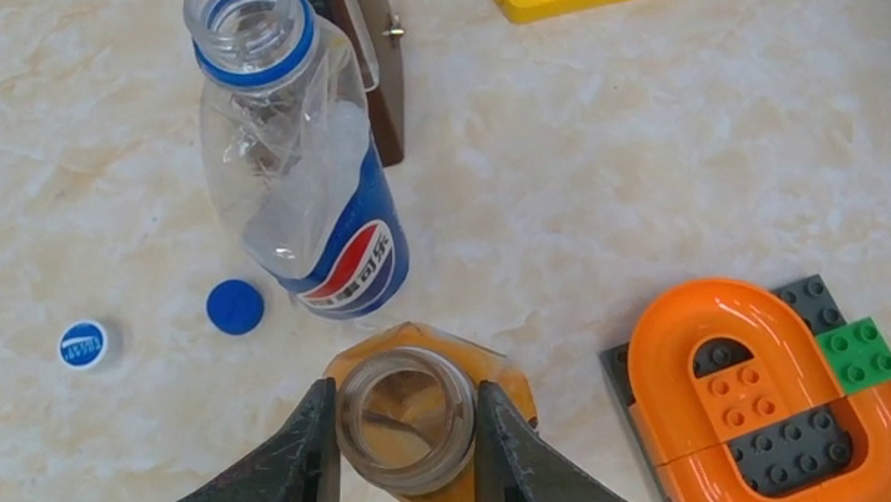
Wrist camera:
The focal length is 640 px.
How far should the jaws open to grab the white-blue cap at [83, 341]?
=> 2.8 centimetres
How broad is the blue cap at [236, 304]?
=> 3.2 centimetres
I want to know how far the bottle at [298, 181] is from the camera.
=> 20.1 centimetres
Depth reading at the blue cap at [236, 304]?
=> 35.7 centimetres
